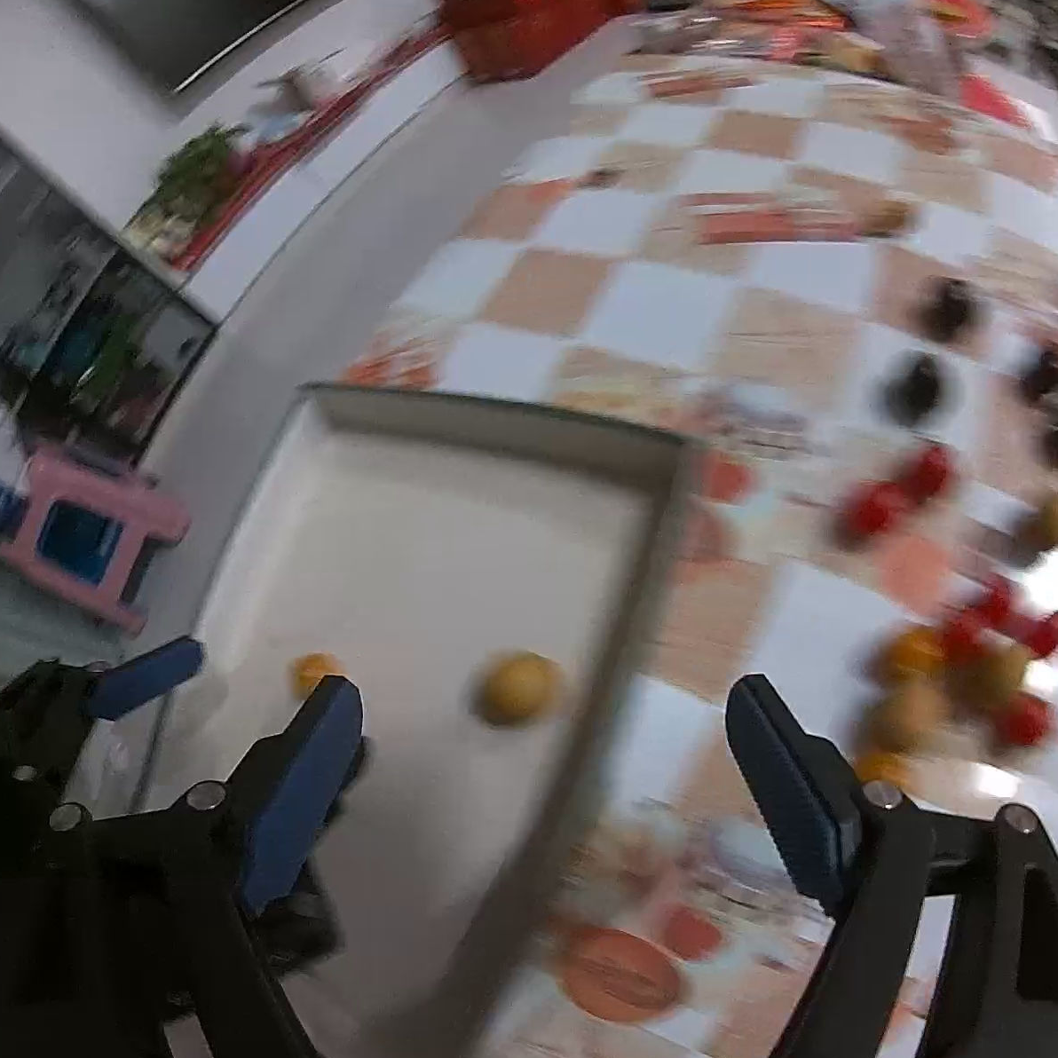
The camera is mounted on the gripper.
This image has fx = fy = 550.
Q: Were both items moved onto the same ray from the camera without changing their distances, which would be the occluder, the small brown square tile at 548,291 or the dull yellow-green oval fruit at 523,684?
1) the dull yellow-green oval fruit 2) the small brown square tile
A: 1)
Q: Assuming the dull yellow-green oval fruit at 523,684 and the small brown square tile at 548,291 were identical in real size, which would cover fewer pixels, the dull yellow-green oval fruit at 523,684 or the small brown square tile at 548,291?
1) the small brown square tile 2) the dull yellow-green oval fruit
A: 1)
